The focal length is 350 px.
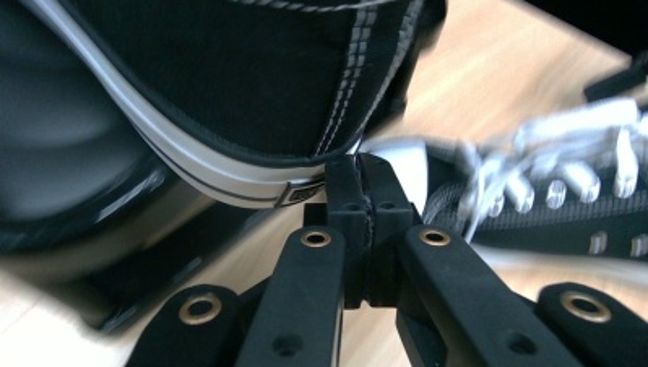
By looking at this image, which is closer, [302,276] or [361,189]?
[302,276]

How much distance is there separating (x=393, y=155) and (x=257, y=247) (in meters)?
0.102

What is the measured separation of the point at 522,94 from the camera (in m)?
0.333

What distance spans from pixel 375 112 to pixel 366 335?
0.163 metres

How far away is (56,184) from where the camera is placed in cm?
11.9

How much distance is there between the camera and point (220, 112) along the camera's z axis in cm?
9.2

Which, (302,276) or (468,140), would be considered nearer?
(302,276)

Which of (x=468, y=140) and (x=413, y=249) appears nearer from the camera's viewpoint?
(x=413, y=249)

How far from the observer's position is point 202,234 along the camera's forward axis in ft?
0.689

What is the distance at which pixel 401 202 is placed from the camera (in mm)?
89

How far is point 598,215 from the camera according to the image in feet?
0.619

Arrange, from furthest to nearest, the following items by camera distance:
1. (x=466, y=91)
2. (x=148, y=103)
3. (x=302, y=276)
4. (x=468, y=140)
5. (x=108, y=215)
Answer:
(x=466, y=91) > (x=468, y=140) > (x=108, y=215) > (x=148, y=103) > (x=302, y=276)

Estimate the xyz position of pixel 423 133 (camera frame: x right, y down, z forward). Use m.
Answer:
(0.082, -0.041, 0.291)

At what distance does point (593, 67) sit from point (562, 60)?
0.112ft

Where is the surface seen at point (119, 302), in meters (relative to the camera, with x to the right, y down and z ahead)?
(-0.105, 0.061, 0.180)

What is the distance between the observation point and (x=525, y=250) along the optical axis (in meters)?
0.201

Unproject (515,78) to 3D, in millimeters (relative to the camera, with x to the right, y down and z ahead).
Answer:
(189, -104, 345)

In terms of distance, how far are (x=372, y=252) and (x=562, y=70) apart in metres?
0.387

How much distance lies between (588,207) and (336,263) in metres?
0.187

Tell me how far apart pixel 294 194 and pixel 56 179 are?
8.1 cm

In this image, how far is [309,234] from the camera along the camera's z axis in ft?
0.256

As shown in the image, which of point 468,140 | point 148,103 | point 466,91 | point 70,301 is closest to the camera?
point 148,103

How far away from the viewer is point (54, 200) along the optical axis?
0.118 metres
